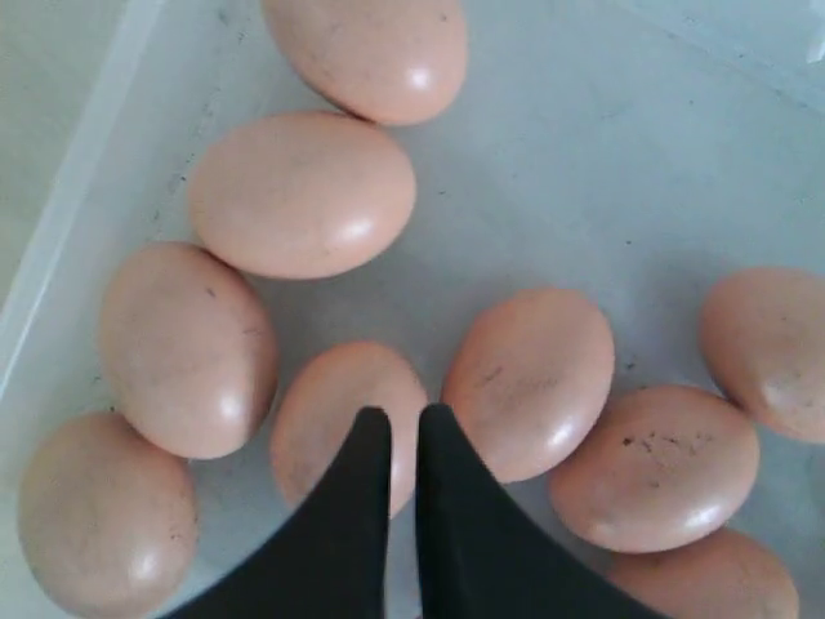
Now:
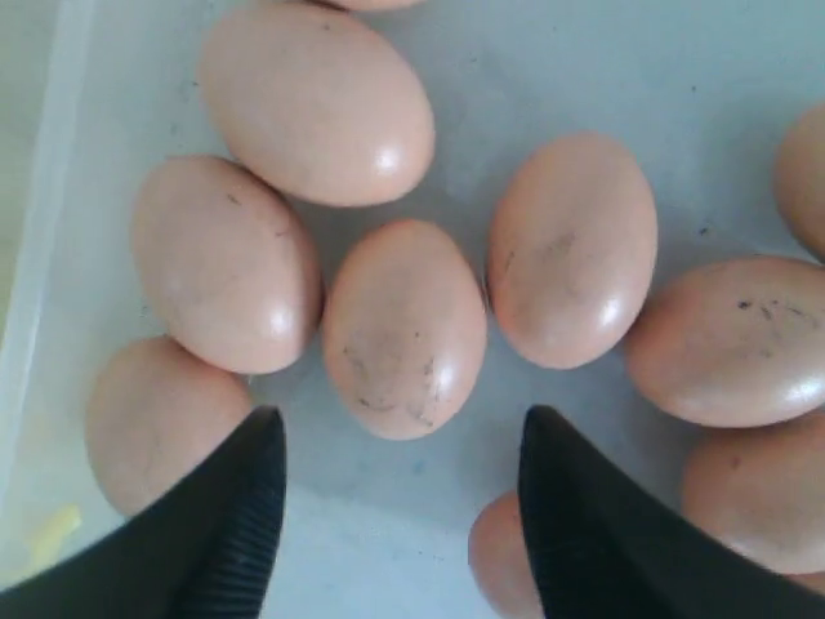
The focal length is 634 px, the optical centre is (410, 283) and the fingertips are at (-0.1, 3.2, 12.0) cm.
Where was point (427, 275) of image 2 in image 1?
[381, 391]
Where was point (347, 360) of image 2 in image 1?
[292, 454]
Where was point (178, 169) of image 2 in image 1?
[160, 256]
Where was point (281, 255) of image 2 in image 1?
[244, 351]
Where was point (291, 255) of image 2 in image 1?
[254, 353]
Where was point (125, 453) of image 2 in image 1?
[59, 530]
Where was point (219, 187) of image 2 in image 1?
[199, 280]
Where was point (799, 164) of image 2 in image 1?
[719, 321]
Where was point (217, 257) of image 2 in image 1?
[183, 345]
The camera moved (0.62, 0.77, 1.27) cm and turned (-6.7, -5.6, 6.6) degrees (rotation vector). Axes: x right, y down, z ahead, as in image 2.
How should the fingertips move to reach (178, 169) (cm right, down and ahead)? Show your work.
Same point in image 1: (160, 256)
Lens distortion: small
Corrected for the turn = (160, 256) rotated by (6.7, 5.6, -6.6) degrees = (222, 208)
Shift in x = 222 - 178 = 44 px
Pixels from centre = 222 - 410 = -188 px
Depth = (focal length * move right - pixels from centre * move ahead) / shift = (634 * 0.62 - (-188) * 1.27) / 44 = (393.08 - (-238.76)) / 44 = 631.84 / 44 = 14.4 cm
Right of the camera = (x - centre x) * depth / focal length = (178 - 410) * 14.4 / 634 = -5.3 cm
Down from the camera = (y - centre y) * depth / focal length = (169 - 283) * 14.4 / 634 = -2.6 cm
From the fingertips = (right, down, depth) - fingertips = (-5.3, -2.6, 14.4) - (-0.1, 3.2, 12.0) = (-5.2, -5.8, 2.4) cm
Is that point where the fingertips would close? no
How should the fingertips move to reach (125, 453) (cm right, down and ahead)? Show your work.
Same point in image 1: (59, 530)
Lens distortion: small
Corrected for the turn = (59, 530) rotated by (6.7, 5.6, -6.6) degrees = (171, 471)
Shift in x = 171 - 125 = 46 px
Pixels from centre = 171 - 410 = -239 px
Depth = (focal length * move right - pixels from centre * move ahead) / shift = (634 * 0.62 - (-239) * 1.27) / 46 = (393.08 - (-303.53)) / 46 = 696.61 / 46 = 15.1 cm
Right of the camera = (x - centre x) * depth / focal length = (125 - 410) * 15.1 / 634 = -6.8 cm
Down from the camera = (y - centre y) * depth / focal length = (453 - 283) * 15.1 / 634 = 4.0 cm
From the fingertips = (right, down, depth) - fingertips = (-6.8, 4.0, 15.1) - (-0.1, 3.2, 12.0) = (-6.7, 0.8, 3.1) cm
Is that point where the fingertips would close? no
